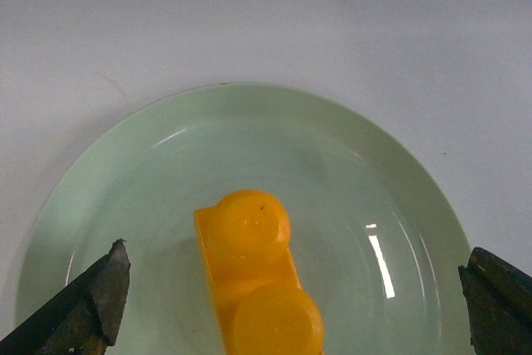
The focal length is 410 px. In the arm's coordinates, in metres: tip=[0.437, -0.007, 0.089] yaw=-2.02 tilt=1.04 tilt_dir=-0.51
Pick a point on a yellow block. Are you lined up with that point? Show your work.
Yellow block: at (259, 294)
Spot straight below the gripper: (280, 292)
Gap right in the picture ≈ -0.006 m
Gap up in the picture ≈ 0.001 m
Picture right, in the arm's axes = (cos(yaw), sin(yaw)) = (cos(-2.02), sin(-2.02)) = (-0.434, -0.901)
Picture up, in the arm's axes = (-sin(yaw), cos(yaw)) = (0.901, -0.434)
Move = gap right * picture right + gap up * picture up = -0.006 * (-0.434, -0.901) + 0.001 * (0.901, -0.434) = (0.004, 0.005) m
Target = tip + move = (0.437, -0.007) + (0.004, 0.005) = (0.441, -0.002) m
Length of the move = sqrt(0.004^2 + 0.005^2) = 0.006 m
Lined up (within 0.02 m)? 0.006 < 0.02, so yes
